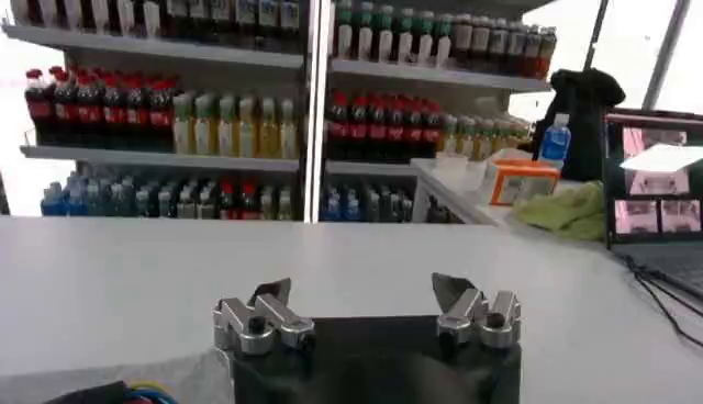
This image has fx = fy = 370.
Query: Of the surface at (459, 110) and the surface at (674, 144), which has the smaller depth? Return JSON.
Result: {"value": "surface at (674, 144)"}
Query: Give me the depth of the surface at (639, 204). Use centimetres. Return JSON.
Result: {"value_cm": 72.2}
Query: Can you estimate how far the surface at (659, 171) is from the surface at (459, 110) in centimetres? Return JSON.
Result: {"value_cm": 93.8}
Query: Camera distance of the surface at (643, 178) in centimetres? Return JSON.
Result: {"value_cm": 72.2}
